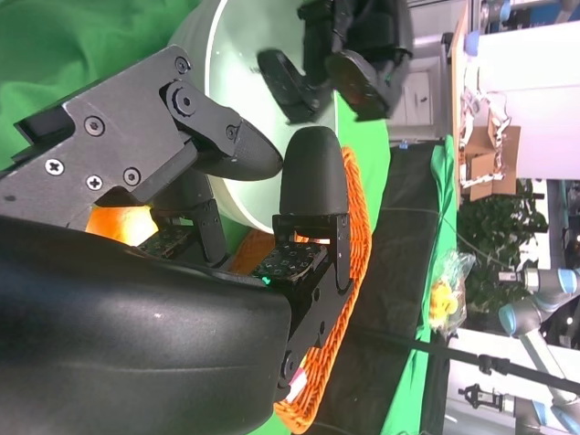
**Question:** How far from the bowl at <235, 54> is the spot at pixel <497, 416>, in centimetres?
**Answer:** Roughly 151.1 centimetres.

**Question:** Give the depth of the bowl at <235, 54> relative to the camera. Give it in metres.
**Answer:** Roughly 0.313 metres.

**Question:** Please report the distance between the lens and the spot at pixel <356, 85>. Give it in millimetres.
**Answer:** Roughly 225 millimetres.

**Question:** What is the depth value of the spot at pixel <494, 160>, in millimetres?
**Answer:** Roughly 2143 millimetres.

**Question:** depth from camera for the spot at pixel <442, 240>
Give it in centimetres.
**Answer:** Roughly 108.9 centimetres.

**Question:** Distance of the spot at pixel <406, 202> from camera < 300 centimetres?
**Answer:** Yes.

